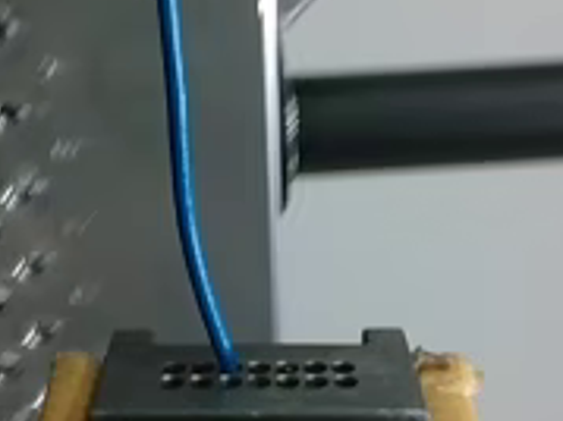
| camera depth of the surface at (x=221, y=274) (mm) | 243 |
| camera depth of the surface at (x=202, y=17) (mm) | 218 |
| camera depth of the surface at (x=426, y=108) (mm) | 264 |
